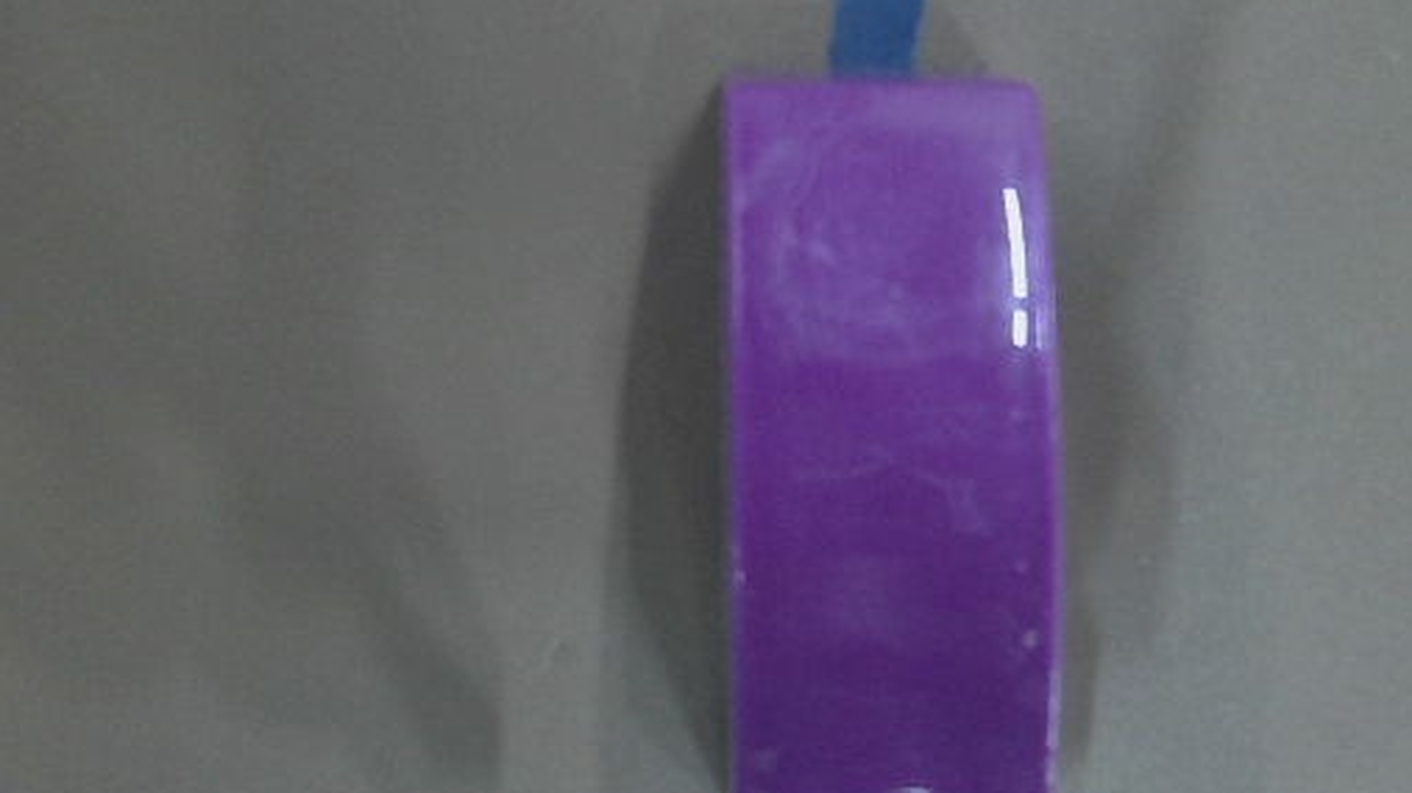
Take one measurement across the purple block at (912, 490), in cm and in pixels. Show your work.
Actual span ≈ 3.0 cm
Opposite edges: (732, 493), (1055, 489)
Span in the image = √((1055 − 732)² + (493 − 489)²) = 323 px
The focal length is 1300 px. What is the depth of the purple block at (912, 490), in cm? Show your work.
Depth = focal length × actual span / span in the image = 1300 × 3.0 / 323 = 12.1 cm
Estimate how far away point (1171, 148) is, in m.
0.149
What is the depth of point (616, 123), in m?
0.146
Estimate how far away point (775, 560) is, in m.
0.122
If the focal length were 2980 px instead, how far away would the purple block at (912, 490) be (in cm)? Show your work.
Depth = focal length × actual span / span in the image = 2980 × 3.0 / 323 = 27.7 cm
